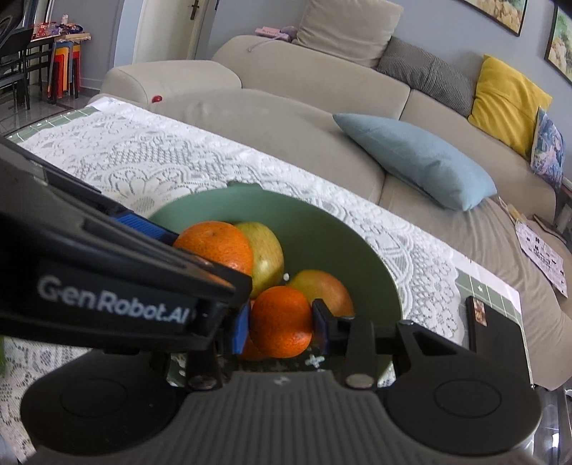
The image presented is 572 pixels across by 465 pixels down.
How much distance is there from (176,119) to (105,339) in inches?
26.91

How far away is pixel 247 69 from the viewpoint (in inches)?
43.59

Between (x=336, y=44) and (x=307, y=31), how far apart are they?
0.531 feet

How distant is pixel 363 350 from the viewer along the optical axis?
0.07 m

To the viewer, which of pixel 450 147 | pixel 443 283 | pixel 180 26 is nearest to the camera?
pixel 443 283

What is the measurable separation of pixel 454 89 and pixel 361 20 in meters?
0.54

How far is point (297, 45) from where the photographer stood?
3.429 feet

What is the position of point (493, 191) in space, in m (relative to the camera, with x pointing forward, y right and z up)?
(0.659, 0.685, 0.161)

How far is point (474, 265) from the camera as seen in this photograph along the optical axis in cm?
43.0

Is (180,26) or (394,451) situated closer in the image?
(394,451)

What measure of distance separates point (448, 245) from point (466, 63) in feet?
3.68

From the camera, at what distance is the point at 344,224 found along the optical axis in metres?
0.24

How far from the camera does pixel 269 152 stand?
53.7 cm

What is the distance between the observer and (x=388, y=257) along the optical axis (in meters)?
0.36

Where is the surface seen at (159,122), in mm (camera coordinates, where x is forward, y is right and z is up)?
(532, -284, 275)

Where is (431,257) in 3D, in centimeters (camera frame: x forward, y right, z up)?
(40.0, 25.1, -2.7)

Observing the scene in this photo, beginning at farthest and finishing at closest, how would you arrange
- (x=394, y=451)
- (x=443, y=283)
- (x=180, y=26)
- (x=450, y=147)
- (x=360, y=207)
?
(x=180, y=26) > (x=450, y=147) > (x=360, y=207) > (x=443, y=283) > (x=394, y=451)

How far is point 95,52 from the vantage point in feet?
5.08

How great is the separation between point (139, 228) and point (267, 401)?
11.1 cm

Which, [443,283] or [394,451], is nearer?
[394,451]

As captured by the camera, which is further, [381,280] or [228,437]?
[381,280]

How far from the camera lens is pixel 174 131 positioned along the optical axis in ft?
1.67

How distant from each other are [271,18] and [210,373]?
1.64 meters
